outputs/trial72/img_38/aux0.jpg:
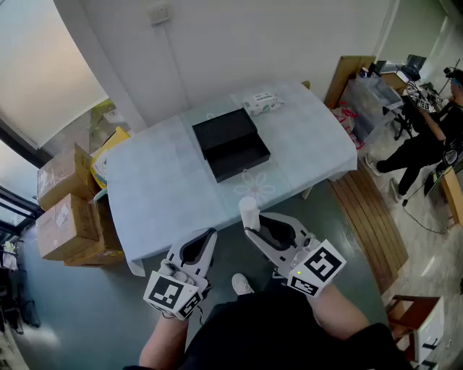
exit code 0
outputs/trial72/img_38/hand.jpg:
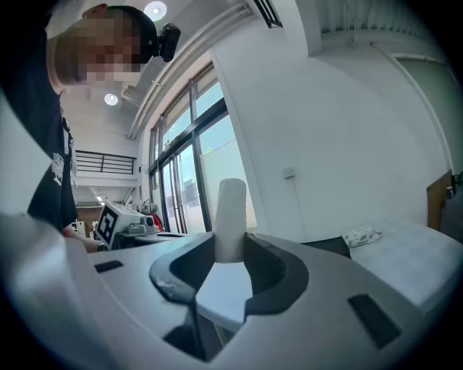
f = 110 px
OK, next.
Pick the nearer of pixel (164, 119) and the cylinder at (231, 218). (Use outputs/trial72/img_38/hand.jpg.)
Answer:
the cylinder at (231, 218)
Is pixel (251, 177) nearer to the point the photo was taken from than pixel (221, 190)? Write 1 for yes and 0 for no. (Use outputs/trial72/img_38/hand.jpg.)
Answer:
0
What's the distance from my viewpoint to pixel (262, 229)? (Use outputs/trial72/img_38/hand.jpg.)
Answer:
approx. 35.4 inches
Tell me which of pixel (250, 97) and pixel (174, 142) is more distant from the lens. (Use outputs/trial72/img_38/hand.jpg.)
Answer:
pixel (174, 142)
